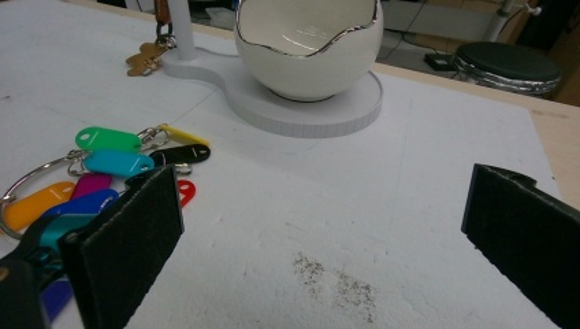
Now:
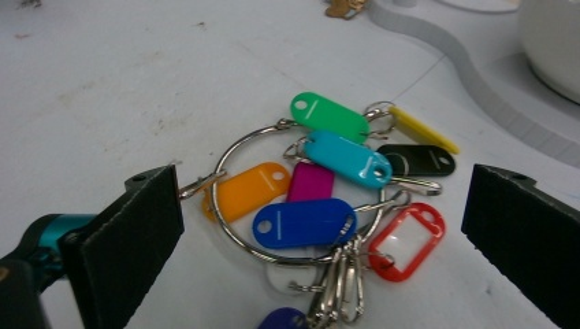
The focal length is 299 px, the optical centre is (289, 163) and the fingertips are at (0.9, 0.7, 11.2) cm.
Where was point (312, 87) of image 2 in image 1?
[106, 125]
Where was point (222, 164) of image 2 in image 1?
[10, 192]
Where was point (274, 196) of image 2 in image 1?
[60, 203]
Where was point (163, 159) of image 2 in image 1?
out of view
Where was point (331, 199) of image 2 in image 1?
[102, 190]
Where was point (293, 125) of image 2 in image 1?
[82, 153]
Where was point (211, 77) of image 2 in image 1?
[12, 135]
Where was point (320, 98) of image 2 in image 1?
[101, 129]
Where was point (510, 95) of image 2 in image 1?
[250, 103]
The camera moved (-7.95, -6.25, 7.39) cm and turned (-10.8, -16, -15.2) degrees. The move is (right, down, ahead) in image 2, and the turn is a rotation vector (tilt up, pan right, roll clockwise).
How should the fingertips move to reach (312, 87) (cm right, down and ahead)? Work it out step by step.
In image 1: (106, 125)
Lens distortion: small
With the camera's turn undone = (106, 125) rotated by (10.8, 16, 15.2) degrees = (221, 40)
Shift in x = 221 - 312 = -91 px
Pixels from centre = 221 - 289 = -68 px
Depth = (focal length · move right - pixels from centre · move ahead) / shift = (299 · (-7.95) - (-68) · 7.39) / (-91) = (-2377.05 - (-502.52)) / (-91) = -1874.53 / (-91) = 20.6 cm
Right of the camera = (x - centre x) · depth / focal length = (312 - 289) · 20.6 / 299 = 1.6 cm
Down from the camera = (y - centre y) · depth / focal length = (87 - 163) · 20.6 / 299 = -5.2 cm
From the fingertips = (right, down, depth) - fingertips = (1.6, -5.2, 20.6) - (0.9, 0.7, 11.2) = (0.7, -5.9, 9.4) cm
Would closing now pinch that exact spot? no
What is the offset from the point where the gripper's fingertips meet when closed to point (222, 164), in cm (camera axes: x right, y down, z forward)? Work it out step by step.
In image 1: (10, 192)
Lens distortion: small
With the camera's turn undone = (10, 192) rotated by (10.8, 16, 15.2) degrees = (141, 83)
Shift in x = 141 - 222 = -81 px
Pixels from centre = 141 - 289 = -148 px
Depth = (focal length · move right - pixels from centre · move ahead) / shift = (299 · (-7.95) - (-148) · 7.39) / (-81) = (-2377.05 - (-1093.72)) / (-81) = -1283.33 / (-81) = 15.8 cm
Right of the camera = (x - centre x) · depth / focal length = (222 - 289) · 15.8 / 299 = -3.5 cm
Down from the camera = (y - centre y) · depth / focal length = (164 - 163) · 15.8 / 299 = 0.1 cm
From the fingertips = (right, down, depth) - fingertips = (-3.5, 0.1, 15.8) - (0.9, 0.7, 11.2) = (-4.4, -0.6, 4.6) cm
Would closing now pinch that exact spot? no
